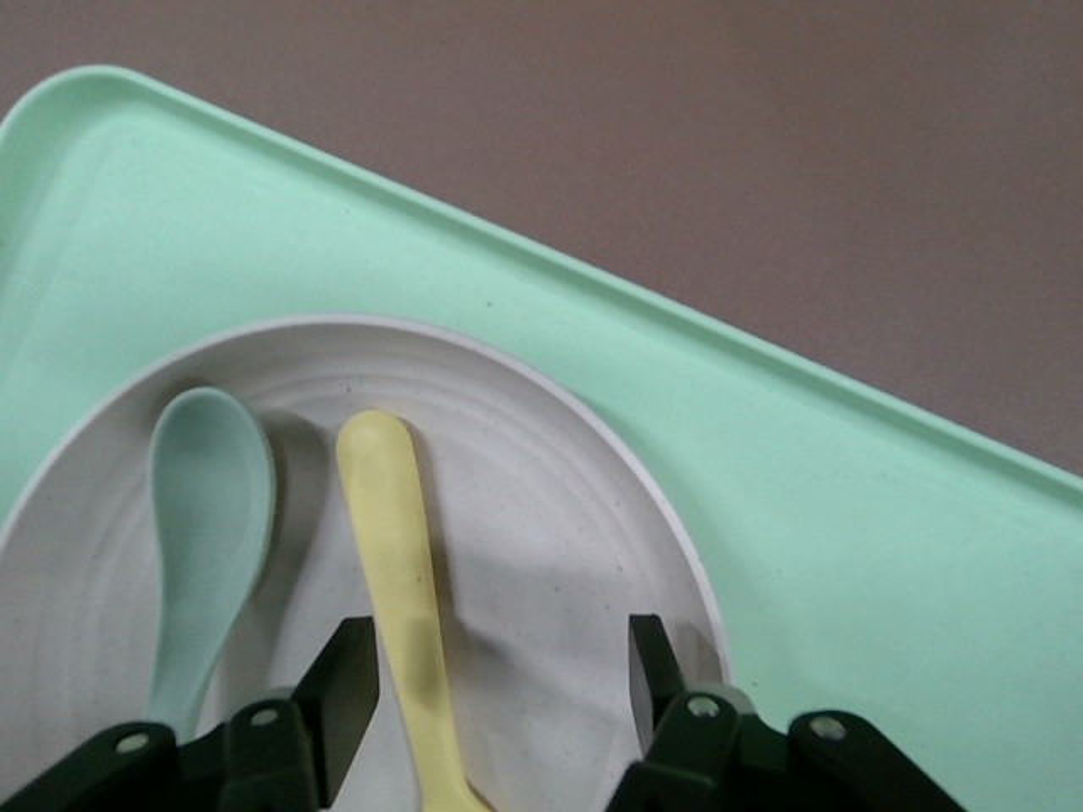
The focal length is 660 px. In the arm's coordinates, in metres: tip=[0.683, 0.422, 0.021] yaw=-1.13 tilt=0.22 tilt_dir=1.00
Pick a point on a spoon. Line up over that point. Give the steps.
Spoon: pixel (212, 466)
Spot straight below the gripper: (512, 631)
Offset right in the picture ≈ -0.075 m
Offset up in the picture ≈ 0.047 m
Picture right, in the arm's axes = (cos(yaw), sin(yaw)) = (cos(-1.13), sin(-1.13)) = (0.427, -0.904)
Picture up, in the arm's axes = (-sin(yaw), cos(yaw)) = (0.904, 0.427)
Move = offset right * picture right + offset up * picture up = -0.075 * (0.427, -0.904) + 0.047 * (0.904, 0.427) = (0.010, 0.088) m
Target = tip + move = (0.683, 0.422) + (0.010, 0.088) = (0.693, 0.510) m
Length of the move = sqrt(0.010^2 + 0.088^2) = 0.089 m
Lined up before moving (within 0.02 m)? 0.089 >= 0.02, so no
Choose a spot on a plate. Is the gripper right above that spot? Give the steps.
Plate: pixel (559, 540)
Spot straight below the gripper: (512, 631)
Offset right in the picture ≈ 0.014 m
Offset up in the picture ≈ 0.024 m
Picture right, in the arm's axes = (cos(yaw), sin(yaw)) = (cos(-1.13), sin(-1.13)) = (0.427, -0.904)
Picture up, in the arm's axes = (-sin(yaw), cos(yaw)) = (0.904, 0.427)
Move = offset right * picture right + offset up * picture up = 0.014 * (0.427, -0.904) + 0.024 * (0.904, 0.427) = (0.028, -0.002) m
Target = tip + move = (0.683, 0.422) + (0.028, -0.002) = (0.711, 0.420) m
Length of the move = sqrt(0.028^2 + (-0.002)^2) = 0.028 m
Lined up (within 0.02 m)? 0.028 >= 0.02, so no
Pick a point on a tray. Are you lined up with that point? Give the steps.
Tray: pixel (892, 557)
Spot straight below the gripper: (512, 631)
Offset right in the picture ≈ 0.101 m
Offset up in the picture ≈ 0.020 m
Picture right, in the arm's axes = (cos(yaw), sin(yaw)) = (cos(-1.13), sin(-1.13)) = (0.427, -0.904)
Picture up, in the arm's axes = (-sin(yaw), cos(yaw)) = (0.904, 0.427)
Move = offset right * picture right + offset up * picture up = 0.101 * (0.427, -0.904) + 0.020 * (0.904, 0.427) = (0.061, -0.083) m
Target = tip + move = (0.683, 0.422) + (0.061, -0.083) = (0.744, 0.339) m
Length of the move = sqrt(0.061^2 + (-0.083)^2) = 0.103 m
Lined up (within 0.02 m)? 0.103 >= 0.02, so no
